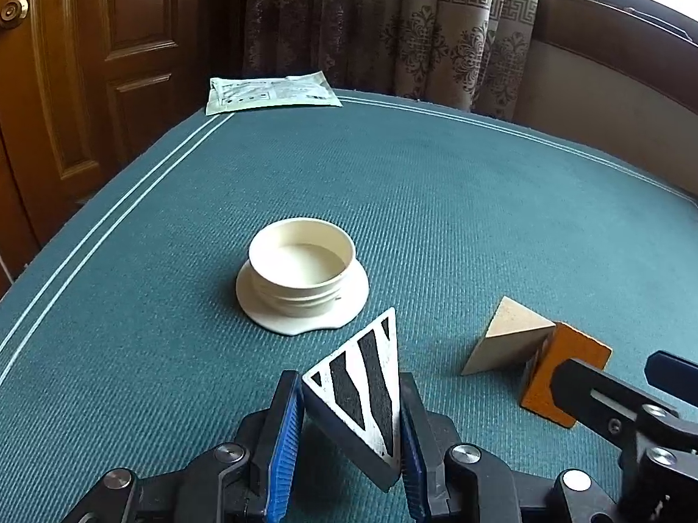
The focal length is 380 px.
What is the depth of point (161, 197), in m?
0.23
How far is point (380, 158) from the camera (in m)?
0.29
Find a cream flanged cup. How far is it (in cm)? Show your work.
Position in the image: (301, 260)
Edge pixels: (251, 266), (353, 266)
Size in the image = 353 − 251 = 102 px
Actual size ≈ 4.5 cm
Distance = focal length × actual size / size in the image = 380 × 4.5 / 102 = 16.8 cm
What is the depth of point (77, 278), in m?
0.17
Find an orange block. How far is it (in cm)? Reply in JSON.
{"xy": [569, 343], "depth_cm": 14.0}
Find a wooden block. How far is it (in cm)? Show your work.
Position in the image: (352, 389)
Edge pixels: (305, 403), (399, 399)
Size in the image = √((399 − 305)² + (403 − 399)²) = 94 px
Actual size ≈ 2.8 cm
Distance = focal length × actual size / size in the image = 380 × 2.8 / 94 = 11.3 cm
